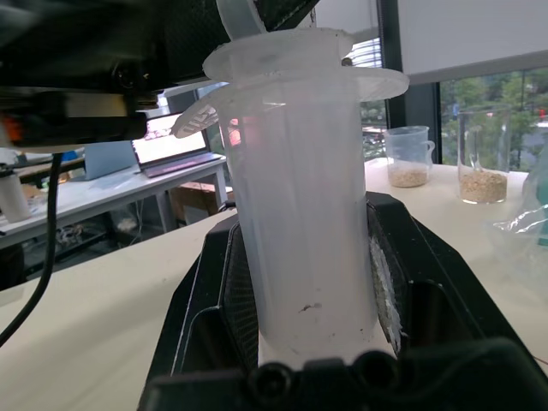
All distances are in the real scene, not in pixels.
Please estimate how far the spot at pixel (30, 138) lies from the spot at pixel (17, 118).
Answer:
0.6cm.
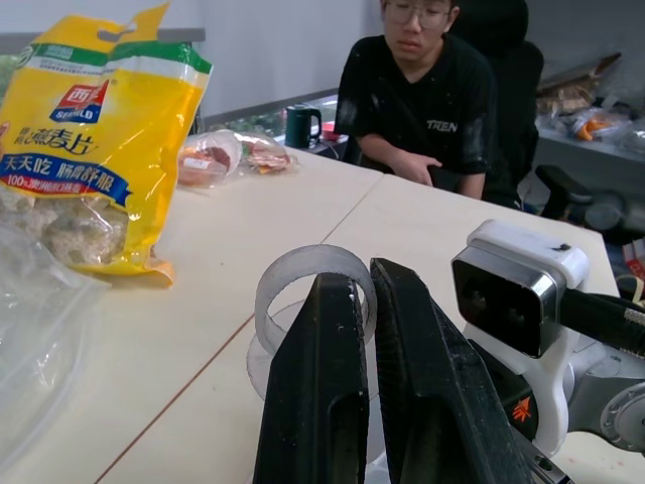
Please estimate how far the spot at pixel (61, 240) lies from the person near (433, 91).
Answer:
90.3cm.
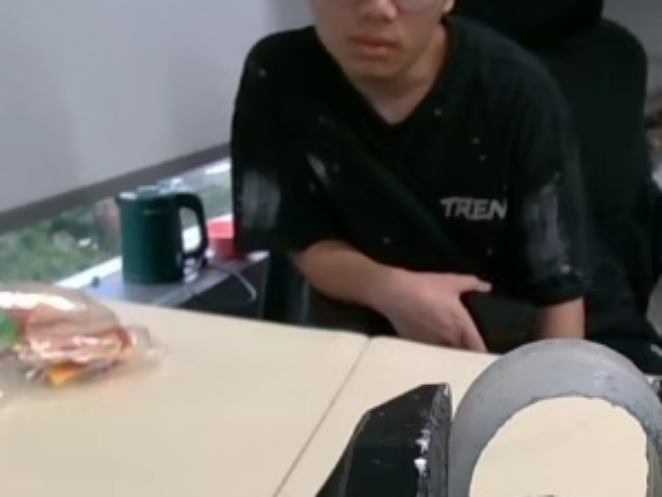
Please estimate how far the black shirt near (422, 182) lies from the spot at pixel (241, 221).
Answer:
23.9cm.
